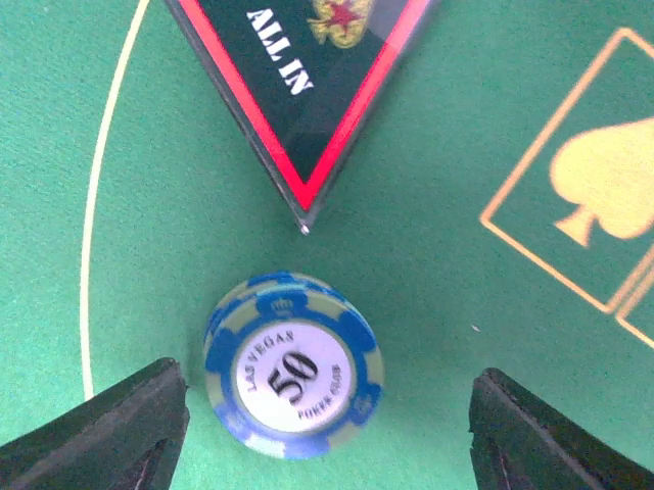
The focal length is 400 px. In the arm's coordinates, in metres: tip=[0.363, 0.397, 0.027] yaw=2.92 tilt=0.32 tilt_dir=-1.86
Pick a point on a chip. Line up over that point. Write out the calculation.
Chip: at (293, 366)
Spot straight below the gripper: (332, 386)
Error right in the image ≈ -0.009 m
Error up in the image ≈ 0.007 m
Image right, in the arm's axes = (cos(yaw), sin(yaw)) = (cos(2.92), sin(2.92)) = (-0.976, 0.220)
Image up, in the arm's axes = (-sin(yaw), cos(yaw)) = (-0.220, -0.976)
Move = error right * image right + error up * image up = -0.009 * (-0.976, 0.220) + 0.007 * (-0.220, -0.976) = (0.007, -0.009) m
Goal = tip + move = (0.363, 0.397) + (0.007, -0.009) = (0.370, 0.388) m
Length of the move = sqrt(0.007^2 + (-0.009)^2) = 0.011 m
Lined up before moving (within 0.02 m)? 0.011 < 0.02, so yes
